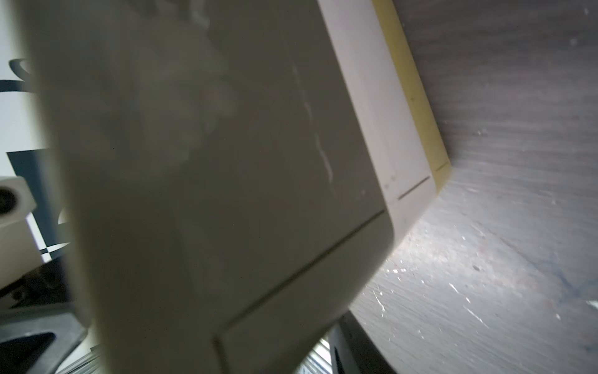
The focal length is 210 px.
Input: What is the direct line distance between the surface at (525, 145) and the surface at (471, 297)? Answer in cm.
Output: 13.2 cm
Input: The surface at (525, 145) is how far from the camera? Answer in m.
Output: 0.148 m
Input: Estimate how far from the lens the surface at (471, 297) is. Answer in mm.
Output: 195 mm
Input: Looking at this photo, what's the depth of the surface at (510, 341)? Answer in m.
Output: 0.183 m
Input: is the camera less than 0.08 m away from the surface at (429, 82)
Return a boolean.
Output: false
